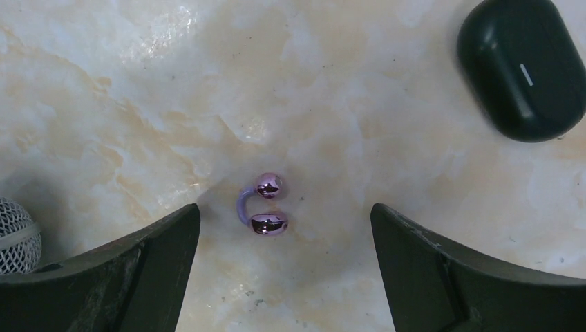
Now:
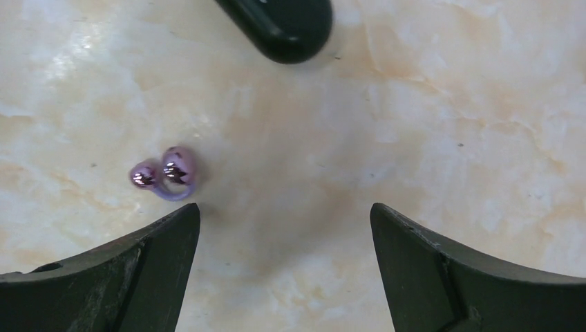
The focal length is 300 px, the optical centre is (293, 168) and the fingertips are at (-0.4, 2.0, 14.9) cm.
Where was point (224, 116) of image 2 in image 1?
[433, 176]
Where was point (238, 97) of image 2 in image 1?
[450, 160]
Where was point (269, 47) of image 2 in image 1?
[505, 122]
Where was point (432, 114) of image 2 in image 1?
out of view
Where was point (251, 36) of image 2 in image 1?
[488, 108]
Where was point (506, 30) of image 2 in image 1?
out of view
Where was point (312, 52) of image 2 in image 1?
[551, 136]
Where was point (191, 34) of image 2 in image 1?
[422, 94]
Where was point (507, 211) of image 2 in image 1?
out of view
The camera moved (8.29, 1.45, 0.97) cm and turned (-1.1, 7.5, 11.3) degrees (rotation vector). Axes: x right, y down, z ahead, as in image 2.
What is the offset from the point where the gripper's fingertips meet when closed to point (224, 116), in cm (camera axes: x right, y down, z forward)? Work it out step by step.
Match in image 1: (433, 176)
Lens distortion: small
Corrected for the turn = (433, 176) rotated by (1.1, -7.5, -11.3) degrees = (386, 148)
Parallax in x = 386 - 224 = 162 px
Pixels from centre = 386 - 293 = 93 px
Depth = (focal length × move right - pixels from centre × move ahead) / parallax = (300 × 8.29 - 93 × 0.97) / 162 = (2487 - 90.21) / 162 = 2396.79 / 162 = 14.8 cm
Right of the camera = (x - centre x) × depth / focal length = (224 - 293) × 14.8 / 300 = -3.4 cm
Down from the camera = (y - centre y) × depth / focal length = (116 - 168) × 14.8 / 300 = -2.6 cm
Offset = (right, down, depth) - fingertips = (-3.4, -2.6, 14.8) - (-0.4, 2.0, 14.9) = (-3.0, -4.6, -0.1) cm
Between the fingers? no
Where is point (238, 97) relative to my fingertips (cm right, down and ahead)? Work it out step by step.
Match in image 1: (450, 160)
Lens distortion: small
Corrected for the turn = (450, 160) rotated by (1.1, -7.5, -11.3) degrees = (399, 130)
Parallax in x = 399 - 238 = 161 px
Pixels from centre = 399 - 293 = 106 px
Depth = (focal length × move right - pixels from centre × move ahead) / parallax = (300 × 8.29 - 106 × 0.97) / 161 = (2487 - 102.82) / 161 = 2384.18 / 161 = 14.8 cm
Right of the camera = (x - centre x) × depth / focal length = (238 - 293) × 14.8 / 300 = -2.7 cm
Down from the camera = (y - centre y) × depth / focal length = (97 - 168) × 14.8 / 300 = -3.5 cm
Offset = (right, down, depth) - fingertips = (-2.7, -3.5, 14.8) - (-0.4, 2.0, 14.9) = (-2.3, -5.5, -0.1) cm
Between the fingers? no
